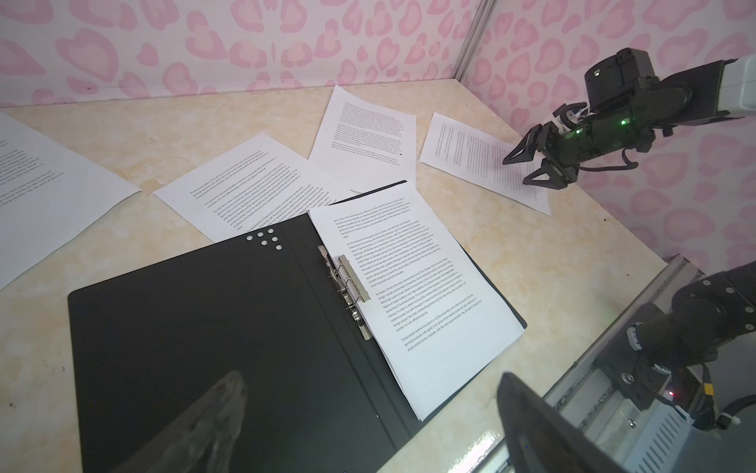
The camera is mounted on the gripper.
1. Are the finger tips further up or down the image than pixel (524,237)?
The finger tips are further down in the image.
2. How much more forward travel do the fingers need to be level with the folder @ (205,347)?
That'd be 0.146 m.
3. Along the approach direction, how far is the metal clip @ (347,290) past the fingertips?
Approximately 0.226 m.
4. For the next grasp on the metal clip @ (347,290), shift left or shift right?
Left.
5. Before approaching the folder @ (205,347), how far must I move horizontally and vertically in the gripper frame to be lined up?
It's 0.173 m to the left and 0.141 m down in the gripper's frame.
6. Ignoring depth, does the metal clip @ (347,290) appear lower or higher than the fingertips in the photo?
In the photo, the metal clip @ (347,290) appears higher than the fingertips.
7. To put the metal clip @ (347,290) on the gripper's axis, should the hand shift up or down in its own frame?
It's down in the gripper's frame.
